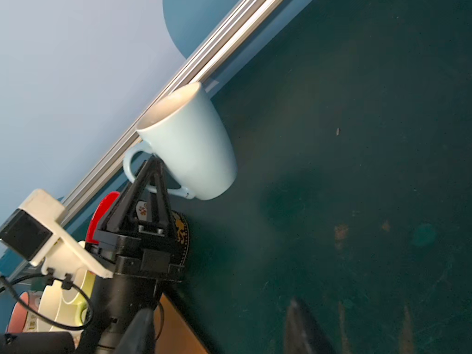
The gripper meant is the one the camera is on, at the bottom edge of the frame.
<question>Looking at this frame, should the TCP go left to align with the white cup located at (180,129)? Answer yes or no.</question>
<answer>Yes.</answer>
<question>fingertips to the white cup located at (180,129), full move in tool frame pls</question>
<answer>18 millimetres left, 30 millimetres down and 201 millimetres forward.</answer>
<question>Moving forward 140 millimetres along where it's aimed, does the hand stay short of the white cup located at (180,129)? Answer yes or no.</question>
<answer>Yes.</answer>
